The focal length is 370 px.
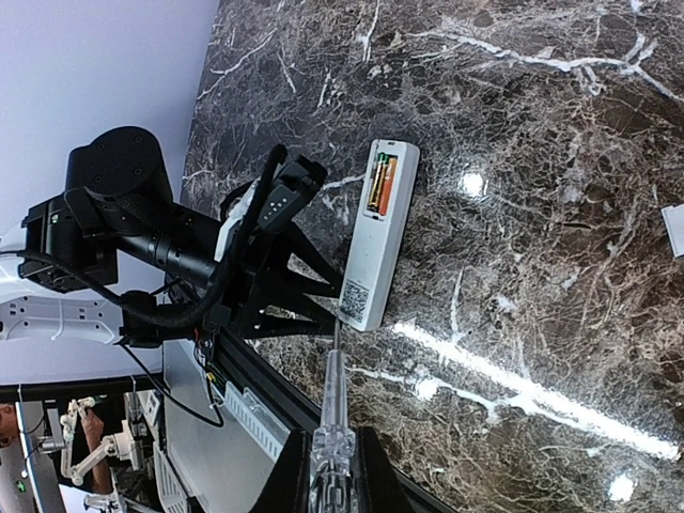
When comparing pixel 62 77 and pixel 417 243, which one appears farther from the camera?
pixel 62 77

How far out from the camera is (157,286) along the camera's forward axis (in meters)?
0.753

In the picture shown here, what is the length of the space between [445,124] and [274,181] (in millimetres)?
133

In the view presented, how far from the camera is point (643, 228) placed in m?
0.149

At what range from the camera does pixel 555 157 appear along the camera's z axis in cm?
18.9

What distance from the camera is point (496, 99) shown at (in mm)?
216

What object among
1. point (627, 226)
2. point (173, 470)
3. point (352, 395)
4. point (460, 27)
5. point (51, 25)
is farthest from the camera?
point (173, 470)

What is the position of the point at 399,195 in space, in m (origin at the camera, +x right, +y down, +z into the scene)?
(0.049, -0.046, 0.264)

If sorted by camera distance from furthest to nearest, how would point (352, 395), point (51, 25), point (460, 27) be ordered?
point (51, 25) → point (352, 395) → point (460, 27)

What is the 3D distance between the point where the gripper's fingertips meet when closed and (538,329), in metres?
0.164

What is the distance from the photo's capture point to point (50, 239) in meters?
0.232

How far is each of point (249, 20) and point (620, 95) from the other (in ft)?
1.759

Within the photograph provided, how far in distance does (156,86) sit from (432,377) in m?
0.721

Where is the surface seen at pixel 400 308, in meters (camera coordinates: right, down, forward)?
(0.053, 0.040, 0.281)

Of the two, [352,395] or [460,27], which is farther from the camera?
[352,395]

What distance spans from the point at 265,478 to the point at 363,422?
23.5 centimetres

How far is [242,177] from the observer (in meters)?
0.480

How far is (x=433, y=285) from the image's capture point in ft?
0.849

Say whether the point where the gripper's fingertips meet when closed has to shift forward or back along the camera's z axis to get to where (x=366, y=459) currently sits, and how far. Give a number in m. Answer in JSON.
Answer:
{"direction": "back", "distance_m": 0.020}

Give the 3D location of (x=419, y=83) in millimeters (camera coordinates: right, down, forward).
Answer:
(70, -138, 264)

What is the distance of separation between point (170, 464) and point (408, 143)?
3.276 ft

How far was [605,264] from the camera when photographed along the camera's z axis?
16.7 centimetres

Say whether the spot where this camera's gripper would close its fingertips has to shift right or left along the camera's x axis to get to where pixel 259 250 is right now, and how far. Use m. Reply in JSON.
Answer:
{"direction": "left", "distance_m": 0.053}

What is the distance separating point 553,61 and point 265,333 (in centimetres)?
28.4

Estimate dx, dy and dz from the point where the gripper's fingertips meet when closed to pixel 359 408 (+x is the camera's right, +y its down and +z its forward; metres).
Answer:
(0.025, 0.085, 0.219)

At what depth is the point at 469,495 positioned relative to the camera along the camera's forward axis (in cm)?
22.2

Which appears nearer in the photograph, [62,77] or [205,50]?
[62,77]
